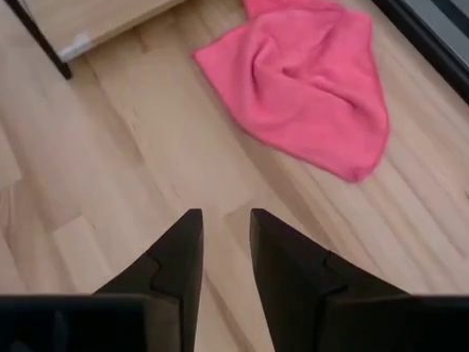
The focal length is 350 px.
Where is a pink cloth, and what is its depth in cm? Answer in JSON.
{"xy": [289, 66], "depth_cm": 43.2}
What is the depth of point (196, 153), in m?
0.426
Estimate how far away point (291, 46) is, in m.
0.448
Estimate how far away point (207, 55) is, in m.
0.462
